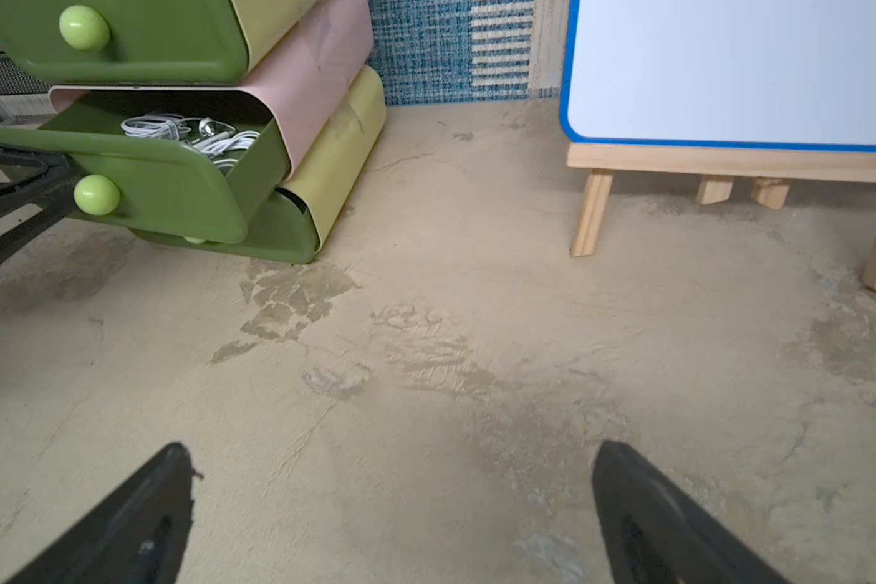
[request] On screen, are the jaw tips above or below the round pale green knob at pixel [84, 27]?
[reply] Below.
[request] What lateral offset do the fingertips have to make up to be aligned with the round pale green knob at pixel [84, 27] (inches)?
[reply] 7.4 in to the left.
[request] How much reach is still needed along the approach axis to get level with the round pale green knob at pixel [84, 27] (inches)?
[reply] Roughly 8.2 in.
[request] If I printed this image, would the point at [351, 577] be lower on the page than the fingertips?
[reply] Yes.
